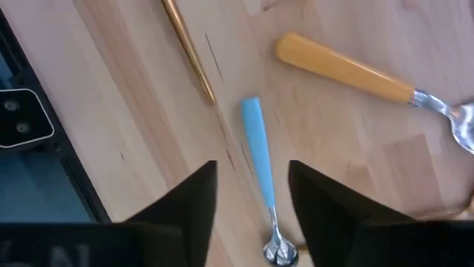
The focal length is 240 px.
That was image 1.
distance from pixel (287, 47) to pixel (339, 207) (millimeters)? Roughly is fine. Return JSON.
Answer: {"answer_mm": 126}
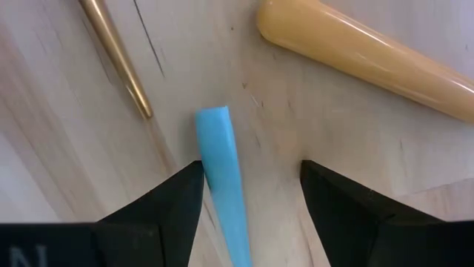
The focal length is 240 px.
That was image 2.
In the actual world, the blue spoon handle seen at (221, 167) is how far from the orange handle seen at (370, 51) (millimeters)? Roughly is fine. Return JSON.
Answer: {"answer_mm": 69}
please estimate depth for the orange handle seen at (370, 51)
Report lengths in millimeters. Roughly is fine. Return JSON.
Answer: {"answer_mm": 84}
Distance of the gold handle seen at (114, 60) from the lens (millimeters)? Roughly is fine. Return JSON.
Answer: {"answer_mm": 95}
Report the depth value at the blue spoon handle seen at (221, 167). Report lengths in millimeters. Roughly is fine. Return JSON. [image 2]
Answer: {"answer_mm": 97}
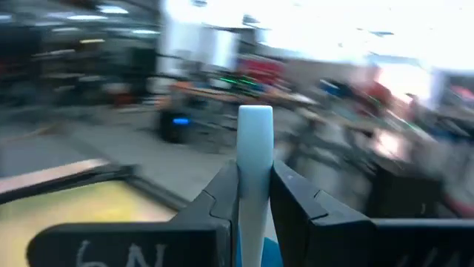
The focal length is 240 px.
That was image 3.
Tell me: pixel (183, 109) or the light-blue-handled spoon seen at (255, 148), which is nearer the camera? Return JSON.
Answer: {"answer": "light-blue-handled spoon seen at (255, 148)"}
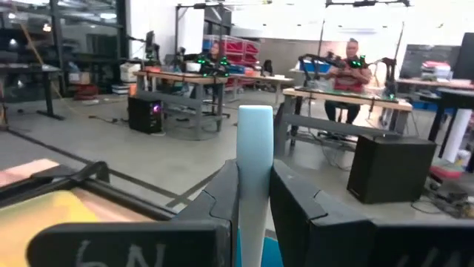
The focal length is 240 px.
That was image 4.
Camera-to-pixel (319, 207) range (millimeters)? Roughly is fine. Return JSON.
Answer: {"answer_mm": 66}
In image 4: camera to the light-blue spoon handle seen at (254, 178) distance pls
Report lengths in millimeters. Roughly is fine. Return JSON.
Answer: {"answer_mm": 102}
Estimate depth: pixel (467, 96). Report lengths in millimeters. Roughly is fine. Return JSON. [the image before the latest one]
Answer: {"answer_mm": 3576}
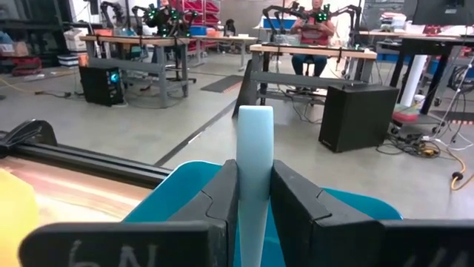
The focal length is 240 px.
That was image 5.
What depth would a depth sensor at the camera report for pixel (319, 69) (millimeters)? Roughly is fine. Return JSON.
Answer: {"answer_mm": 2918}
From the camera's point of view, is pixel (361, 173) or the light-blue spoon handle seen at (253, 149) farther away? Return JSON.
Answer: {"answer": "pixel (361, 173)"}
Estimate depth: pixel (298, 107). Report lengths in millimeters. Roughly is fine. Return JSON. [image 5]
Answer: {"answer_mm": 3138}
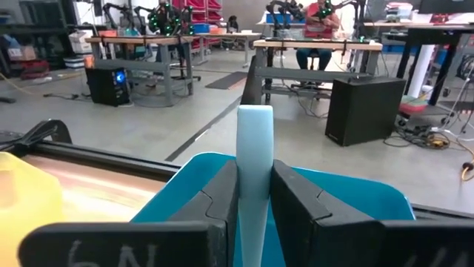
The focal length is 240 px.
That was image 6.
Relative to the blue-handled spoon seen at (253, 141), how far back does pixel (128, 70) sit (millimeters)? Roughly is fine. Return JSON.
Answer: {"answer_mm": 3332}
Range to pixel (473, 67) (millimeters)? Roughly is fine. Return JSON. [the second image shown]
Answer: {"answer_mm": 89}
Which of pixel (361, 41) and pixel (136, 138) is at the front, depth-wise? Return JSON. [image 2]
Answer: {"answer": "pixel (361, 41)"}
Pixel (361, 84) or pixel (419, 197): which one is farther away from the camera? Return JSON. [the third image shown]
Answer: {"answer": "pixel (361, 84)"}
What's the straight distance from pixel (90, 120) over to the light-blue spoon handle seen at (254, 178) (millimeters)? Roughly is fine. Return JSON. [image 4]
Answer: {"answer_mm": 4503}
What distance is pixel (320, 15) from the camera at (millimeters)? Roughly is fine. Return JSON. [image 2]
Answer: {"answer_mm": 82}
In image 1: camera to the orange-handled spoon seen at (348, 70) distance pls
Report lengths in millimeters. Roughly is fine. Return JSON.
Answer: {"answer_mm": 163}
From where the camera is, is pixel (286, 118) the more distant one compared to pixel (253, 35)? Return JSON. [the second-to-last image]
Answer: {"answer": false}
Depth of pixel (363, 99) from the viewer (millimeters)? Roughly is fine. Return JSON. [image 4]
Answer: {"answer_mm": 2348}
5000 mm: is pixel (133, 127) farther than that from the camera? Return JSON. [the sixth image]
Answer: {"answer": false}
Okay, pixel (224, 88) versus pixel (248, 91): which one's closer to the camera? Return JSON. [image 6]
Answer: {"answer": "pixel (248, 91)"}
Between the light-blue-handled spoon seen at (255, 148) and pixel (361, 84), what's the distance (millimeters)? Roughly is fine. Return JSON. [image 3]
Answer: {"answer_mm": 3546}
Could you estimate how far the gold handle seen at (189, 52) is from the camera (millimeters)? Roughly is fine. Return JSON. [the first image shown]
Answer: {"answer_mm": 181}
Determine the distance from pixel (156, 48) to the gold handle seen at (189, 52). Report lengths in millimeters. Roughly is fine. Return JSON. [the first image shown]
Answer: {"answer_mm": 27}
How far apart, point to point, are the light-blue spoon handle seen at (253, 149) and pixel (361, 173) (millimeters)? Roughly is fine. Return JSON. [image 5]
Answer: {"answer_mm": 2046}
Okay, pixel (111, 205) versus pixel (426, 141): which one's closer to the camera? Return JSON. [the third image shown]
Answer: {"answer": "pixel (111, 205)"}
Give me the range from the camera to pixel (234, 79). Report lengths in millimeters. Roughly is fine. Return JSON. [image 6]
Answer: {"answer_mm": 4335}
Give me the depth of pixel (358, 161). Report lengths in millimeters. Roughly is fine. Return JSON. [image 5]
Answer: {"answer_mm": 2032}
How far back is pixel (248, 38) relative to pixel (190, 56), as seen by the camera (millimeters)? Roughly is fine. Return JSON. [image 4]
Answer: {"answer_mm": 2106}
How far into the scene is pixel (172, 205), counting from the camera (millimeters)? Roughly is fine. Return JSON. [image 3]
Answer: {"answer_mm": 555}
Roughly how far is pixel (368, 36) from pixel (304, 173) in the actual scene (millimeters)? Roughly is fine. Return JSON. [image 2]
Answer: {"answer_mm": 57}
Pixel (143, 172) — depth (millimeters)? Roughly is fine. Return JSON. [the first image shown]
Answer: {"answer_mm": 211}
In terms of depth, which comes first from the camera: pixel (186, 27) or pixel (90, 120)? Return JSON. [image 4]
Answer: {"answer": "pixel (90, 120)"}
